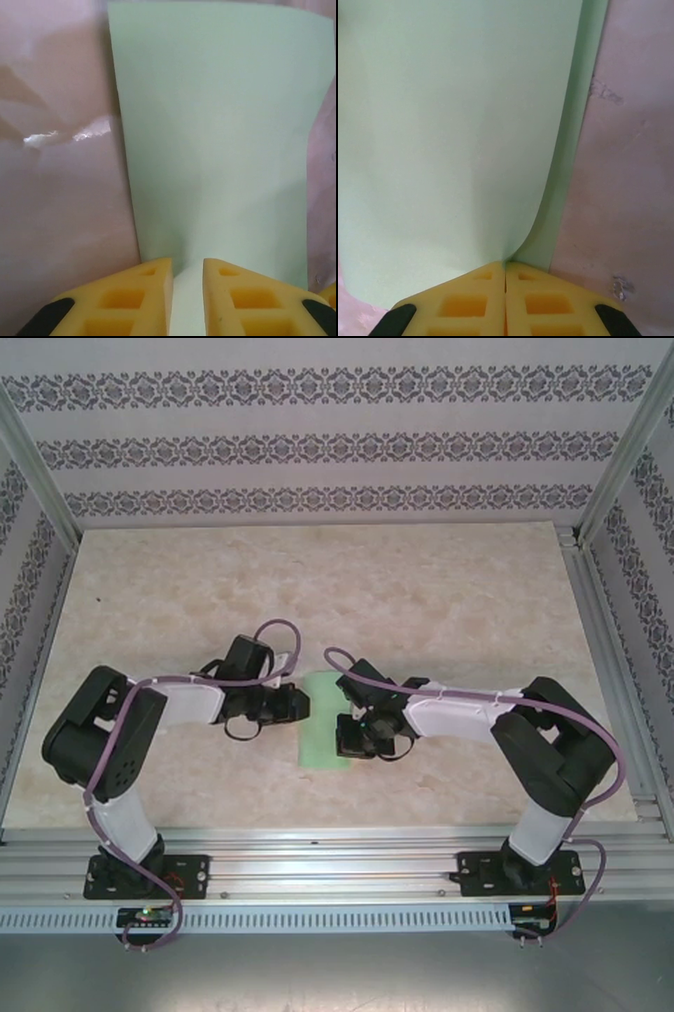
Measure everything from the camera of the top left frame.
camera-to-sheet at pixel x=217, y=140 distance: 10.5 cm.
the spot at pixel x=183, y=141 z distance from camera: 9.5 cm.
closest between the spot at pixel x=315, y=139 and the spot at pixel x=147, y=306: The spot at pixel x=147, y=306.
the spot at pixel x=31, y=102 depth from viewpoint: 6.7 cm.
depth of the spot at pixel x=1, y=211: 6.6 cm.
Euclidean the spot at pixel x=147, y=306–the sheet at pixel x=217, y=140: 6.5 cm.
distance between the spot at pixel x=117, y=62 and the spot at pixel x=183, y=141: 3.3 cm.
